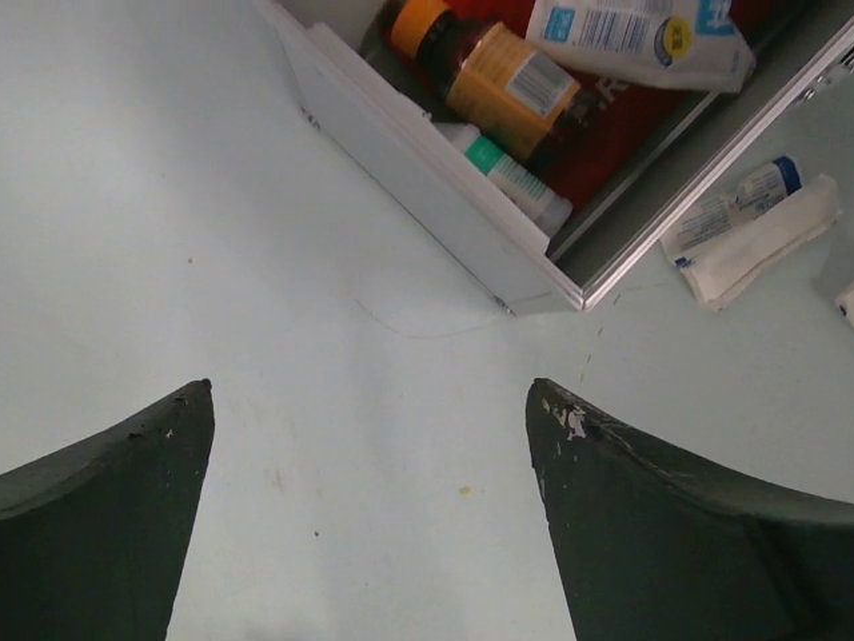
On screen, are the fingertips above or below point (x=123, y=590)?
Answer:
In the camera image, the fingertips are above point (x=123, y=590).
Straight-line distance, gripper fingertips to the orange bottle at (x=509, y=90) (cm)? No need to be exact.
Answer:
roughly 17 centimetres
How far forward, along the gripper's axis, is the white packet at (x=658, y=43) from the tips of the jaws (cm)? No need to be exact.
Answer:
17 centimetres or so.
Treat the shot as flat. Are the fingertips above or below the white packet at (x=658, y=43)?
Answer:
The fingertips appear below the white packet at (x=658, y=43) in the shot.
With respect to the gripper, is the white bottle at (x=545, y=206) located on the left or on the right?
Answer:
My answer: right.
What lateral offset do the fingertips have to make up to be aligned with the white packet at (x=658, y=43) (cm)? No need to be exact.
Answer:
12 centimetres to the right to line up with the white packet at (x=658, y=43).
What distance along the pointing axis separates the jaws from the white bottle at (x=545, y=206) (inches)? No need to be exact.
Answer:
That'd be 5 inches.
